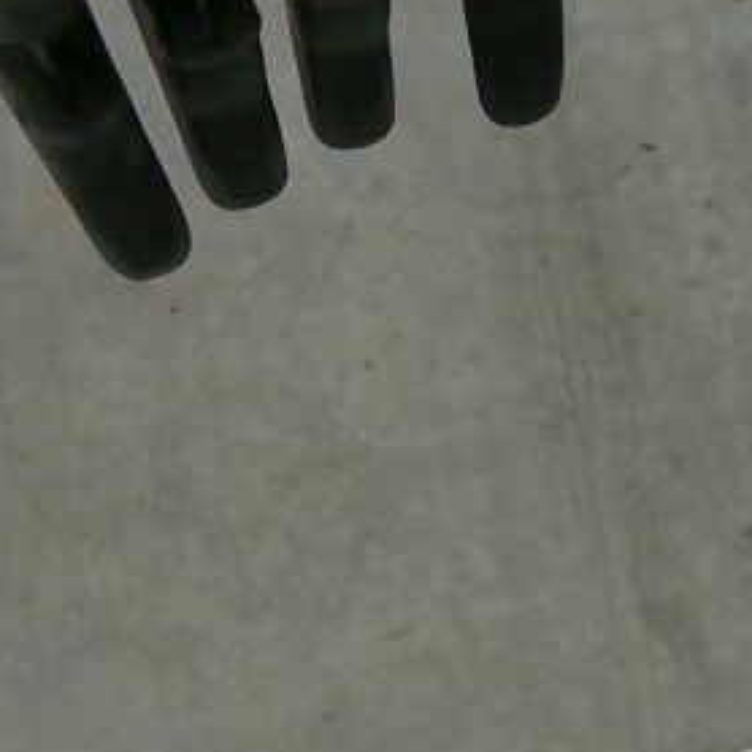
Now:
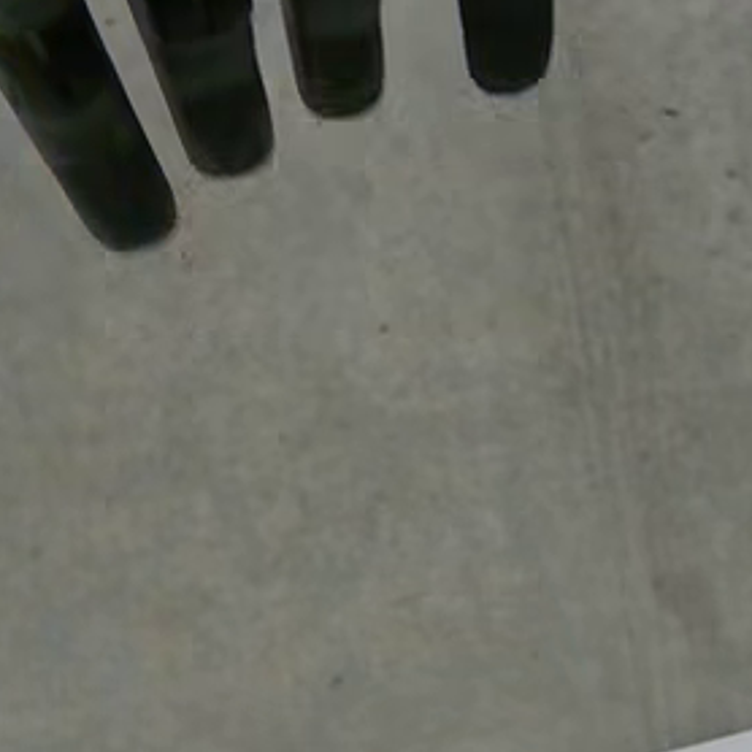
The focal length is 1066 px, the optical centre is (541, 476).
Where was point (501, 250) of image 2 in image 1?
[483, 286]
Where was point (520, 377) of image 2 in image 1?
[504, 411]
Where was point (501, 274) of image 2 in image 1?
[484, 310]
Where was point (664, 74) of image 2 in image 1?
[640, 109]
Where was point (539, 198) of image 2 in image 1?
[519, 234]
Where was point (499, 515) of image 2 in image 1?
[486, 548]
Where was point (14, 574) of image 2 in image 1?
[7, 619]
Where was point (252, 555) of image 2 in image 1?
[243, 594]
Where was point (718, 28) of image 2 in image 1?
[692, 62]
